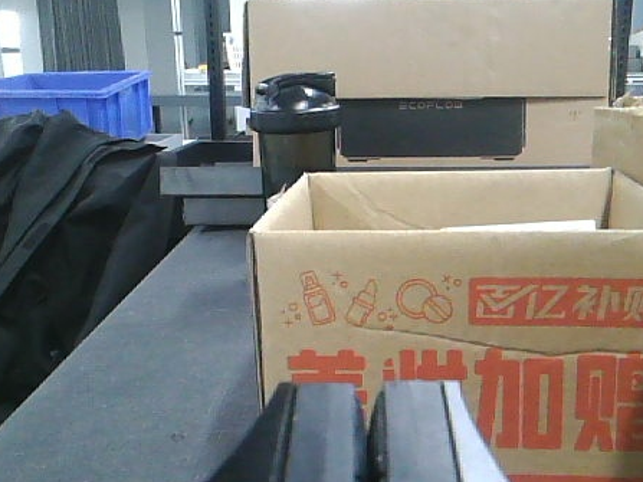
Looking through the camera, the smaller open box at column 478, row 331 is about 31.9 cm away.
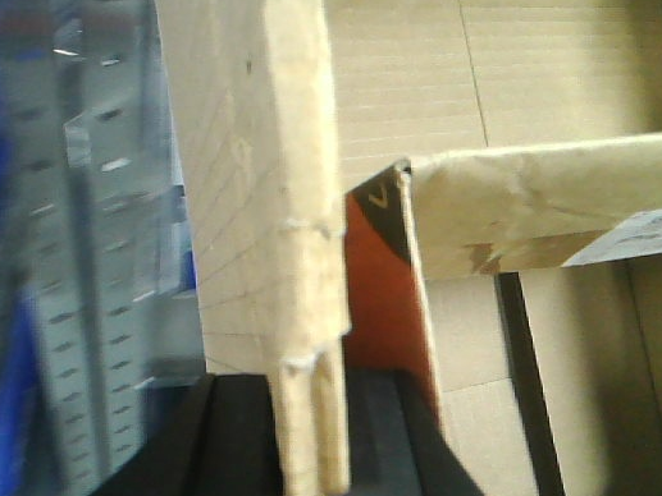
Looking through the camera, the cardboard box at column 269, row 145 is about 8.2 cm away.
